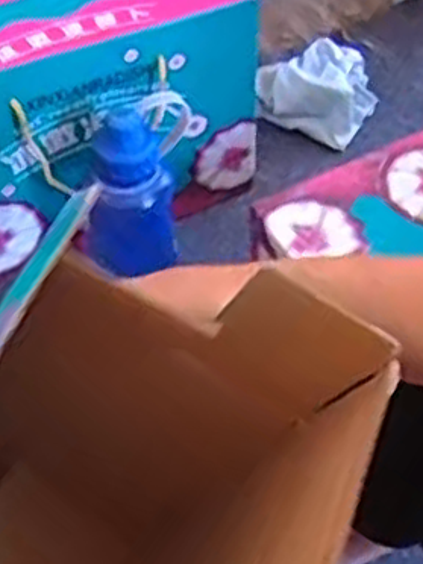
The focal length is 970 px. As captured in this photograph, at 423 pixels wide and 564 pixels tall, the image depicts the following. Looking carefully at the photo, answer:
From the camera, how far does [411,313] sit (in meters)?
0.402

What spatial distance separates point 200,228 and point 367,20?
0.433m

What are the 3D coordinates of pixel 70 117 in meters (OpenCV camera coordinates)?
(-0.127, -0.149, 0.876)

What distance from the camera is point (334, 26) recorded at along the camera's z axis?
124.6cm

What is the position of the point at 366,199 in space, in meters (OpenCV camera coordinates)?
(0.138, -0.074, 0.860)

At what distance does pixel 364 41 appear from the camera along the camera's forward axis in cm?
121.6

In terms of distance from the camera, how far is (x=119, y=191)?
2.881 ft

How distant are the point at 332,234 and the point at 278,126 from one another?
0.329m

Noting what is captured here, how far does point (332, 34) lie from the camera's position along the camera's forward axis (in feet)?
4.019

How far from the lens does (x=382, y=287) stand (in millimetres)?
410

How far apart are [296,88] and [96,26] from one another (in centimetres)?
35.4

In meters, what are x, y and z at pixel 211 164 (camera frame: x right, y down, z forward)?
(0.000, -0.124, 1.015)

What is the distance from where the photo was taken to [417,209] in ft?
2.853

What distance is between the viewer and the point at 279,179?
110.1cm

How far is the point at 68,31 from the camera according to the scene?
840 mm
